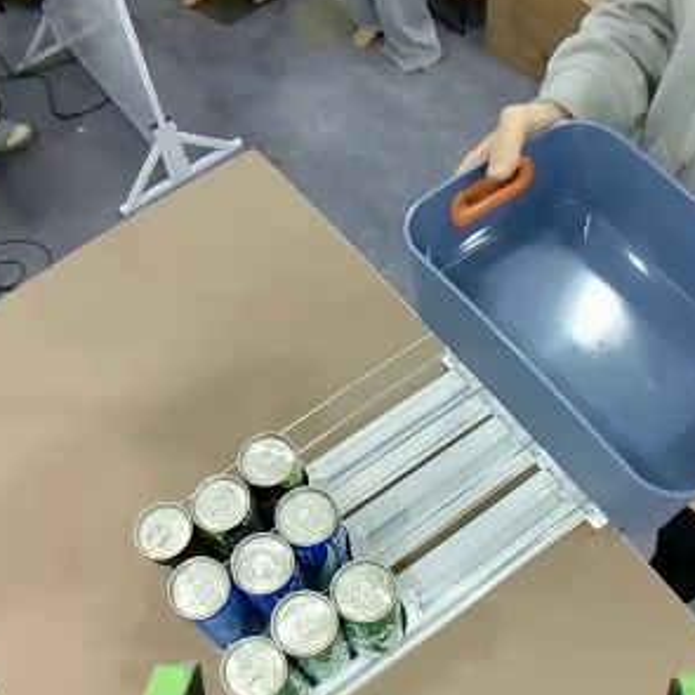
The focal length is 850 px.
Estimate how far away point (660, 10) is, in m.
0.655
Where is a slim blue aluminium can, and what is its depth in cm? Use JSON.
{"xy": [262, 564], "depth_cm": 65.8}
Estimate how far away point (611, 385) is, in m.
0.640
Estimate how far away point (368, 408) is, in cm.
87.3
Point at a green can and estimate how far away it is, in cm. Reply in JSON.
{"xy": [366, 597], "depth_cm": 64.6}
